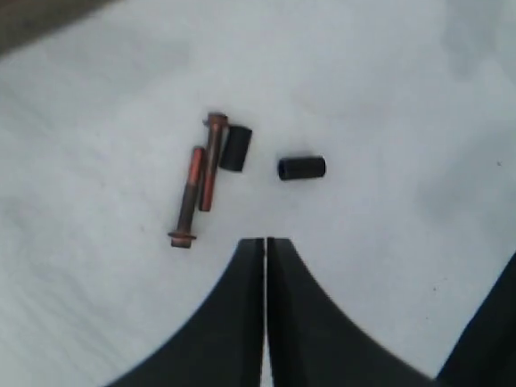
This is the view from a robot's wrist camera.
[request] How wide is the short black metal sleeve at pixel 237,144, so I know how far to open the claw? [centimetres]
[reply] Width-wise, the short black metal sleeve at pixel 237,144 comes in at 1.7 centimeters.
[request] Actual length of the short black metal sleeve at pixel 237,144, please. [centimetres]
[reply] The physical length of the short black metal sleeve at pixel 237,144 comes to roughly 3.3 centimeters.
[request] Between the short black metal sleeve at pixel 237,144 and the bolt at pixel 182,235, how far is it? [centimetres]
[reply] Going straight from the bolt at pixel 182,235 to the short black metal sleeve at pixel 237,144 covers 7.4 centimeters.
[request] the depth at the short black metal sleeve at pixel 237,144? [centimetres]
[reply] From the lens, the short black metal sleeve at pixel 237,144 is about 31.5 centimeters away.
